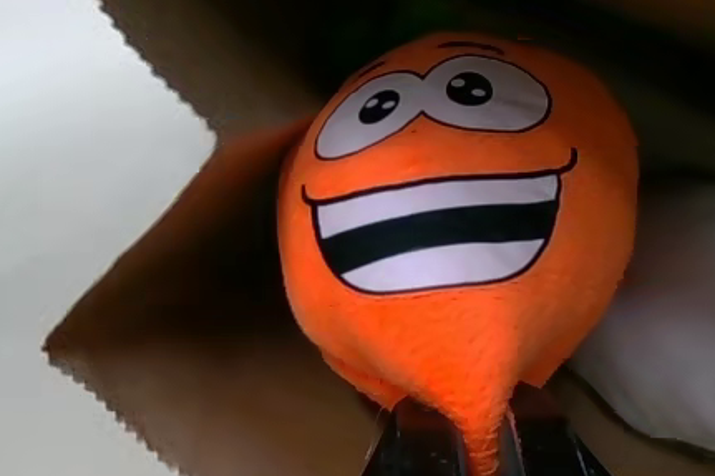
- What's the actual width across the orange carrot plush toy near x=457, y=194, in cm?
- 6.0 centimetres
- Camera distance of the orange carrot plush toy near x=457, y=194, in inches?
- 3.8 inches
